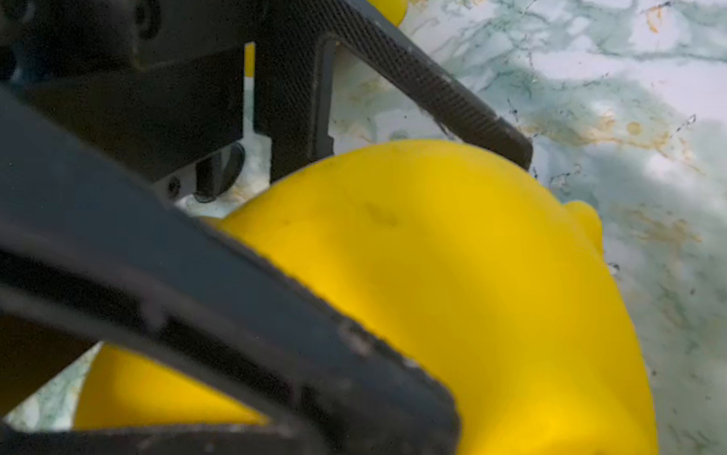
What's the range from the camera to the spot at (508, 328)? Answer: ~7.9 centimetres
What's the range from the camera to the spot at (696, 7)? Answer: ~18.6 centimetres
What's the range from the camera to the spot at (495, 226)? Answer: ~9.0 centimetres
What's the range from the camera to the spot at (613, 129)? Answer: ~18.0 centimetres
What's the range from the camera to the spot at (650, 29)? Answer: ~19.2 centimetres
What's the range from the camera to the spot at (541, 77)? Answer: ~20.9 centimetres
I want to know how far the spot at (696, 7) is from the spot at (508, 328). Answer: ~16.7 centimetres
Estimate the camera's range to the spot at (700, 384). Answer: ~13.0 centimetres
